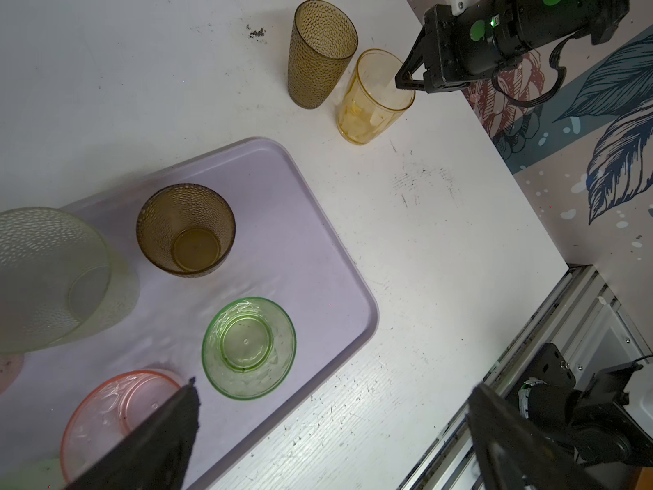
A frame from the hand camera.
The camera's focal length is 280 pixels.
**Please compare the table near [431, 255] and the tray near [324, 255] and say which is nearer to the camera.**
tray

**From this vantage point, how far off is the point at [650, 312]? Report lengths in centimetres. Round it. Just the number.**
49

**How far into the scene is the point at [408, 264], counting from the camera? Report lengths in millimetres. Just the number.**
391

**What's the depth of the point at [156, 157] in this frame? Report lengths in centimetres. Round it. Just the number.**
31

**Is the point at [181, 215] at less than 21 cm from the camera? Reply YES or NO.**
NO

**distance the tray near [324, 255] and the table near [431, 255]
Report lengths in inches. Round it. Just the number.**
7

